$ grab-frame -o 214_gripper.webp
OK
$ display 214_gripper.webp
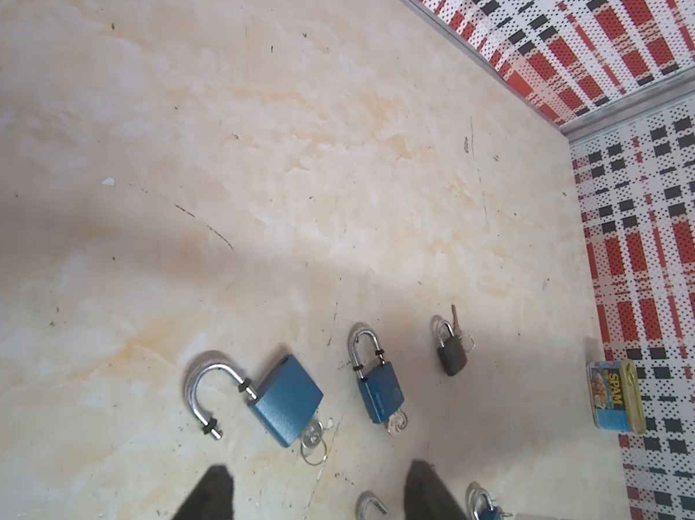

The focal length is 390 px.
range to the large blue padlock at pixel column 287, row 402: 0.27 meters
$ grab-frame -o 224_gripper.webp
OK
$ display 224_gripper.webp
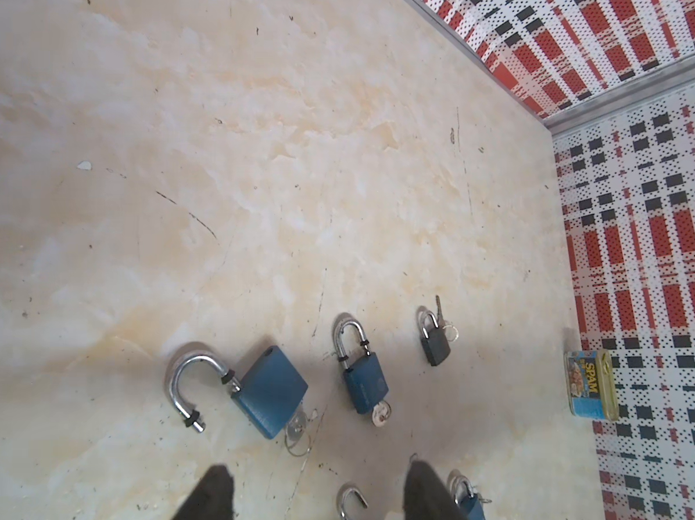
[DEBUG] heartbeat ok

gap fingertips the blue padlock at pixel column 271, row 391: 0.18 meters
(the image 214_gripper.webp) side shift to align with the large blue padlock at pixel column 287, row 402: 0.02 meters to the left
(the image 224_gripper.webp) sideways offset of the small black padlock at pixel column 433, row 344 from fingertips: 0.12 meters to the right
